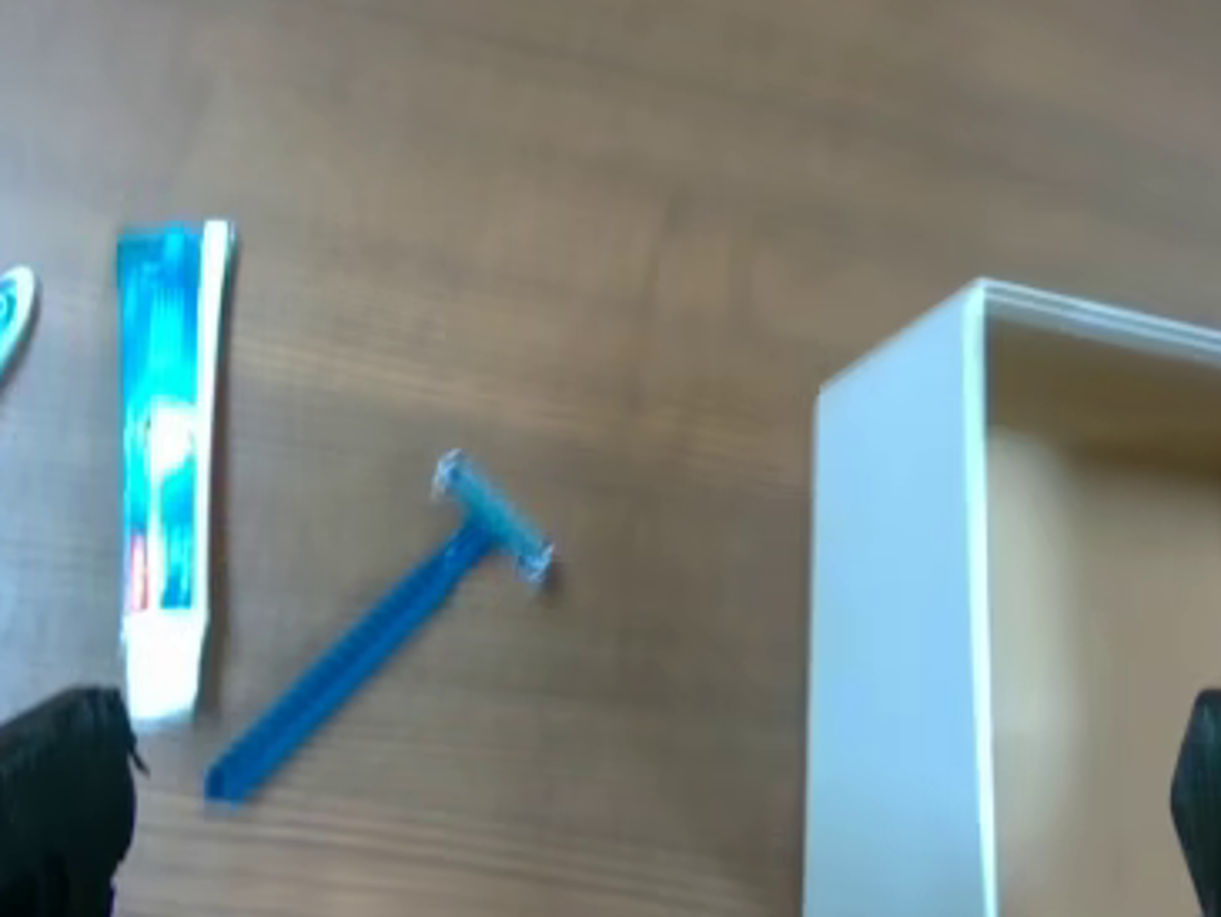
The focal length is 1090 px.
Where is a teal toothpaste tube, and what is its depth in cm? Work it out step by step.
Position in the image: (172, 259)
Endpoints: (175, 225), (175, 717)
Apparent size = 717 - 225 = 492 px
Actual size ≈ 14.6 cm
Distance from the camera = focal length · actual size / apparent size = 1090 · 14.6 / 492 = 32.3 cm
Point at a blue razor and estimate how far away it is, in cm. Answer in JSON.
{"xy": [500, 533], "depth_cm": 33.4}
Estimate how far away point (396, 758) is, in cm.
30.9
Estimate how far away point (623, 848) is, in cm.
32.0
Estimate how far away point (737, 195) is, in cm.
41.3
